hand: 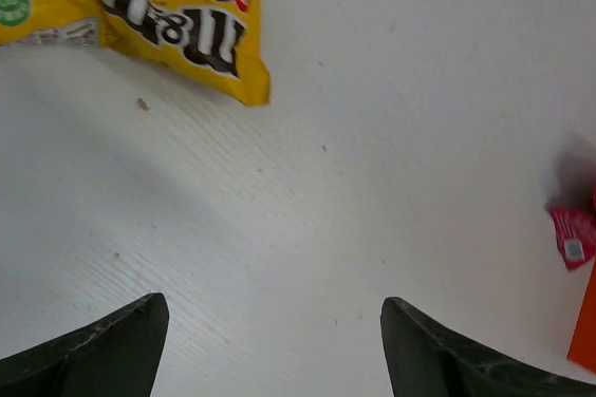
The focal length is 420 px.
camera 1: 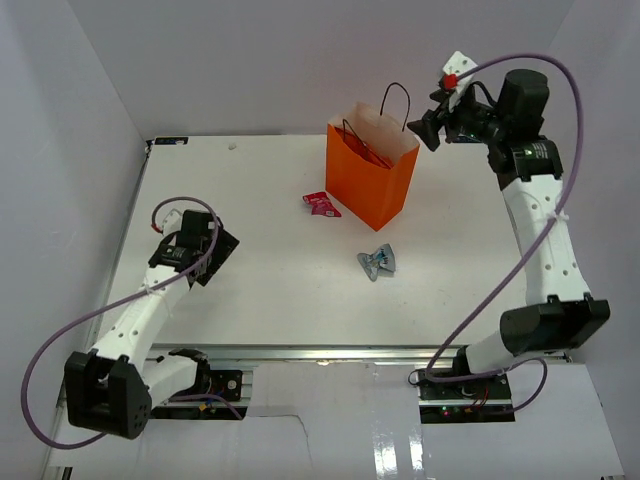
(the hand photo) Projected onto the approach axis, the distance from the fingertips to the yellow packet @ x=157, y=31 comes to 95 millimetres.
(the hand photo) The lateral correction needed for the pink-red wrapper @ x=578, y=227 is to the right.
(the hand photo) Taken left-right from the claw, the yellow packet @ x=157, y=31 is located 48 millimetres to the left.
